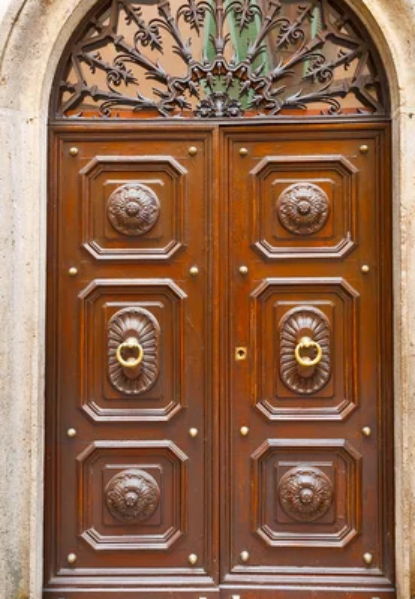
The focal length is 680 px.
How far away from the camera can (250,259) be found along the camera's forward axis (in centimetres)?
343

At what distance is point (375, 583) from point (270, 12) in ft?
9.55

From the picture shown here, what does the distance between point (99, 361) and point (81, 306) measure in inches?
11.6

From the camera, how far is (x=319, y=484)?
3.35m

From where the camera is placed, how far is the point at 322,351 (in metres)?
3.38

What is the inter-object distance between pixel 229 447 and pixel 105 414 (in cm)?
65

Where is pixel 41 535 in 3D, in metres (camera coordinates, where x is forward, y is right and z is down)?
(3.27, -0.81, 1.15)

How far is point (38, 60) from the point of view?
330 centimetres

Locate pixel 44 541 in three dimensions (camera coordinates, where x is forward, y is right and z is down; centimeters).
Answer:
(334, -81, 121)

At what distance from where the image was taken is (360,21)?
3.43m

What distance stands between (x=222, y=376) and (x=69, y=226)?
3.56 ft

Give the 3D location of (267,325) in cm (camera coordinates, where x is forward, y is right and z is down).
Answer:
(342, 30, 13)

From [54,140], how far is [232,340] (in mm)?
1360

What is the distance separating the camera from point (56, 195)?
135 inches

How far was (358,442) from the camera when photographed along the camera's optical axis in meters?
3.38

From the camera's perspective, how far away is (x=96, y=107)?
3482 mm

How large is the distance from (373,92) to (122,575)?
2.74 meters

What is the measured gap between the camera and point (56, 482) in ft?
11.1
